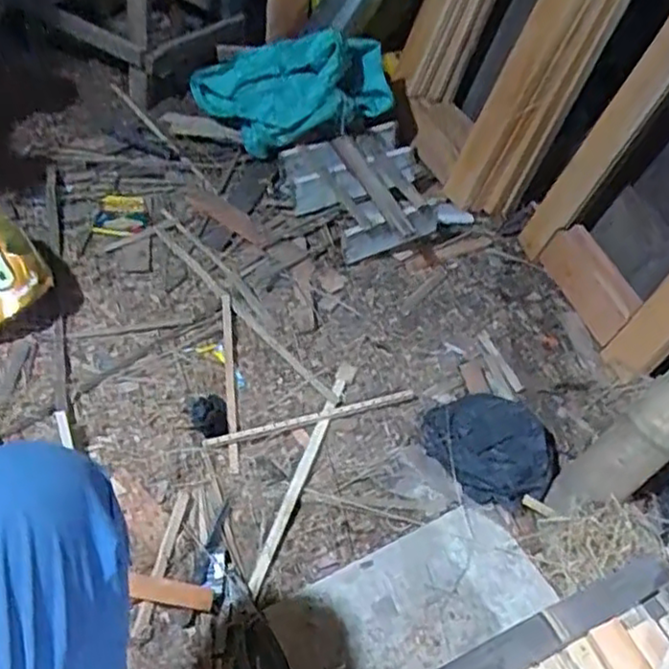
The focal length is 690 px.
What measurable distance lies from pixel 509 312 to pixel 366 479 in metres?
0.50

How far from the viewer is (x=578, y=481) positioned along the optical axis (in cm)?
96.5

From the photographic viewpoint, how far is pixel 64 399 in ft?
3.46

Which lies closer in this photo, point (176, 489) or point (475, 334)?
point (176, 489)

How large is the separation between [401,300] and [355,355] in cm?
19.3

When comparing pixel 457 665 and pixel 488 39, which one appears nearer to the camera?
pixel 457 665

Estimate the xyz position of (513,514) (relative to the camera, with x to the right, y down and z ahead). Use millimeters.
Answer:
(263, 265, 1013)

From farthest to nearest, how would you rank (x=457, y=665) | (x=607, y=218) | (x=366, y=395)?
(x=607, y=218)
(x=366, y=395)
(x=457, y=665)

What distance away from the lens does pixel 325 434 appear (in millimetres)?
1092

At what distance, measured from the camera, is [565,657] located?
1.772 feet

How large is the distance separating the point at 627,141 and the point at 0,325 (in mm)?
1136

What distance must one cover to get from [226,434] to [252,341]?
0.634ft

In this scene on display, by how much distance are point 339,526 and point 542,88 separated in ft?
3.03

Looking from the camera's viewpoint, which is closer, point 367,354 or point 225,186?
point 367,354

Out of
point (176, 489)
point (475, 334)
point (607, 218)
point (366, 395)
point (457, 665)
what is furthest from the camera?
point (607, 218)

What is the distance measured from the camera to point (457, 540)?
3.220 feet

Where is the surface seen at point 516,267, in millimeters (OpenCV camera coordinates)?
(381, -140, 1443)

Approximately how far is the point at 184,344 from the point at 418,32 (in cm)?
91.5

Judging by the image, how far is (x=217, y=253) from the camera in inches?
53.31

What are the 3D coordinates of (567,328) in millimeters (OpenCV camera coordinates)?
(451, -12, 1330)

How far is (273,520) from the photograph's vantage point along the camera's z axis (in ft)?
3.25

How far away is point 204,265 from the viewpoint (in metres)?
1.33

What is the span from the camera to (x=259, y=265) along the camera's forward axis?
1347 millimetres
